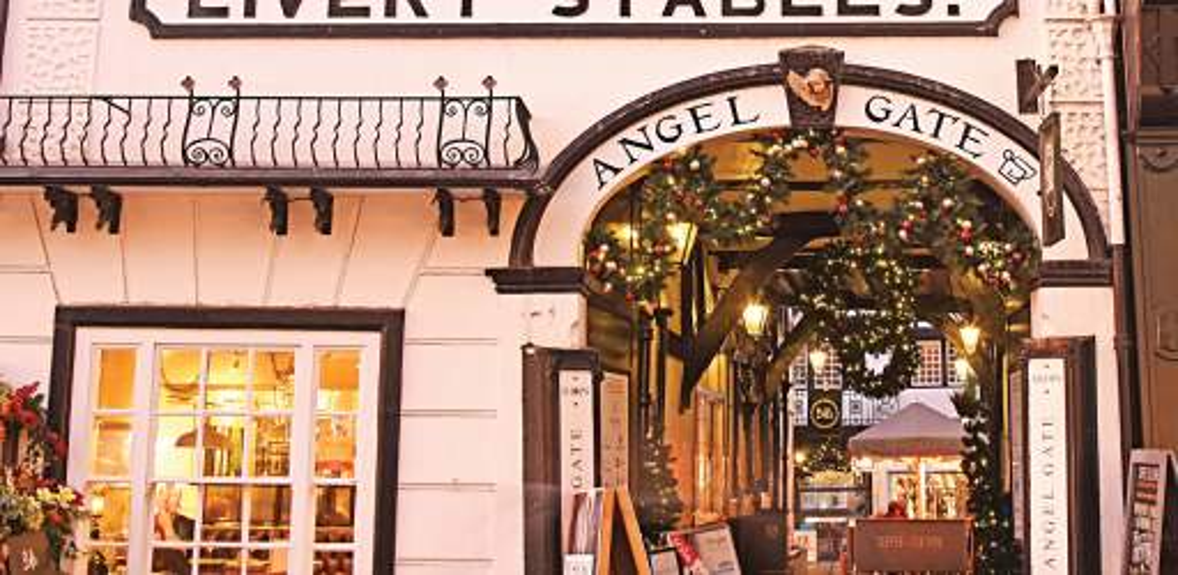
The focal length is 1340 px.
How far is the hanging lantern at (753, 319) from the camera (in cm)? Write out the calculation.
Edge pixels: (756, 301), (756, 337)
Actual span: about 33.8 cm
Span in the image = 337 - 301 = 36 px
Distance = focal length * actual span / span in the image = 1340 * 33.8 / 36 = 1258.1 cm
